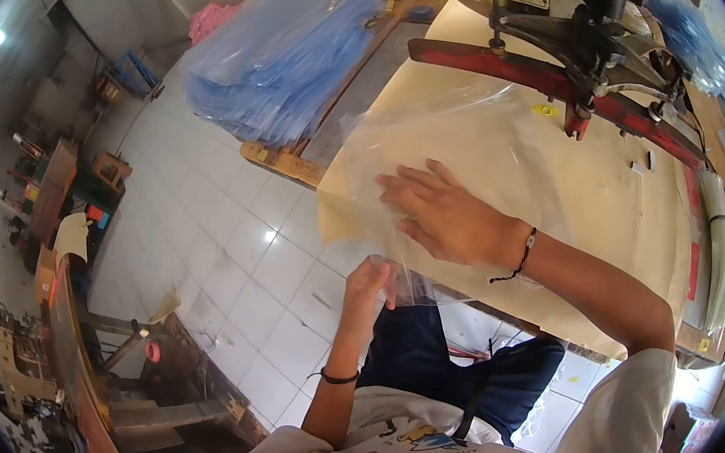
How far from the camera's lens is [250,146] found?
1.529 feet

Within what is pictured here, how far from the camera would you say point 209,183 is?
1.686 meters

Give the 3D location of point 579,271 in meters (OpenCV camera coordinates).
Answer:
(0.215, 0.049, 0.205)

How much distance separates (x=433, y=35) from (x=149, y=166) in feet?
9.169

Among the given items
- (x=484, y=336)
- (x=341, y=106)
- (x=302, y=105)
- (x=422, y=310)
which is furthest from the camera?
(x=484, y=336)

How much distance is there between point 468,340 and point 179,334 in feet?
5.298

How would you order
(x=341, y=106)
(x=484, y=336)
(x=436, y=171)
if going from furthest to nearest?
(x=484, y=336)
(x=341, y=106)
(x=436, y=171)

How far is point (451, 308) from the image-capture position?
1.054 meters

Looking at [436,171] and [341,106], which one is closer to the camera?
[436,171]

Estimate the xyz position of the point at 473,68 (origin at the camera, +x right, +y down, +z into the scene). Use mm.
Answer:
(151, -208, 300)

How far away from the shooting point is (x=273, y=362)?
1.161 meters

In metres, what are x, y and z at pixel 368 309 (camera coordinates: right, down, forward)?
(0.008, 0.106, 0.340)

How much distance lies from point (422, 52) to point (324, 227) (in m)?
0.293

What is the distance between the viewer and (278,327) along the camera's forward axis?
4.055ft

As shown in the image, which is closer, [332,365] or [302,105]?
[332,365]

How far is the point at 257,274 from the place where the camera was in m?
1.386

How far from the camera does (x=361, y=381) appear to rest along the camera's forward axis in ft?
1.747

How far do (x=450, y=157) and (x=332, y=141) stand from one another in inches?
7.04

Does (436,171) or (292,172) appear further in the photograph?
(292,172)

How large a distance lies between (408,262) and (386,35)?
18.21 inches

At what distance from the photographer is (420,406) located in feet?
1.304

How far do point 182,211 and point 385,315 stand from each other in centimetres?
178.4

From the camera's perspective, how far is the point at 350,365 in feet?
1.184
